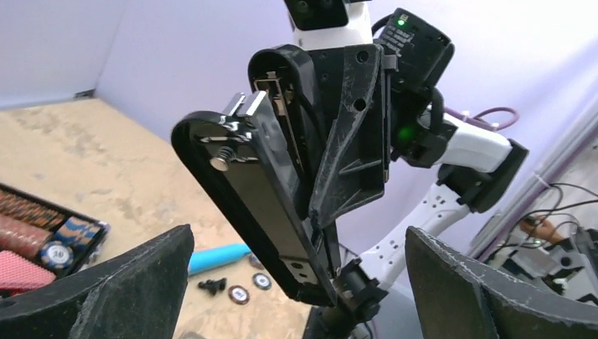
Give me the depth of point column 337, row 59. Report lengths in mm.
Point column 337, row 59 sits about 241 millimetres away.
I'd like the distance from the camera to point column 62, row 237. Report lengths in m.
Somewhere near 0.506 metres.
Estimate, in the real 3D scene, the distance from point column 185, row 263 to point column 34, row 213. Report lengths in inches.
Looks like 19.0 inches.
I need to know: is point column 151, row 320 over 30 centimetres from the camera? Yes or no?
no
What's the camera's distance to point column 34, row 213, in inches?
It's about 19.9 inches away.
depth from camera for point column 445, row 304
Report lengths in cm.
10.0 centimetres from the camera.
